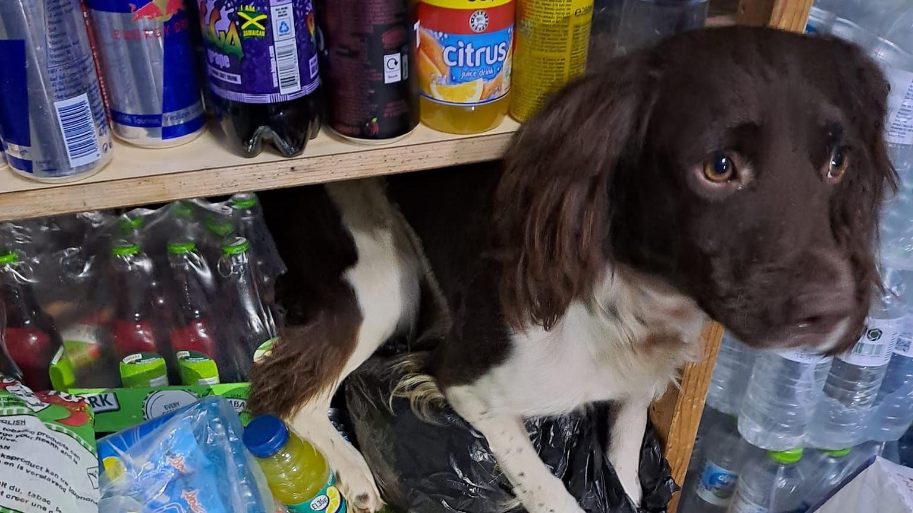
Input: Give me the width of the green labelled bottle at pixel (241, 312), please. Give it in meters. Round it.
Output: Around 0.05 meters across.
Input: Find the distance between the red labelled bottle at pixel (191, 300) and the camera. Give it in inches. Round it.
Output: The red labelled bottle at pixel (191, 300) sits about 50 inches away.
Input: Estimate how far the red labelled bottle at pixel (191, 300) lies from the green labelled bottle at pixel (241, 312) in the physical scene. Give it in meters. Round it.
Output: Estimated: 0.06 meters.
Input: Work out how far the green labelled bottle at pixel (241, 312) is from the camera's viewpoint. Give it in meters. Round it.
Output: That's 1.32 meters.
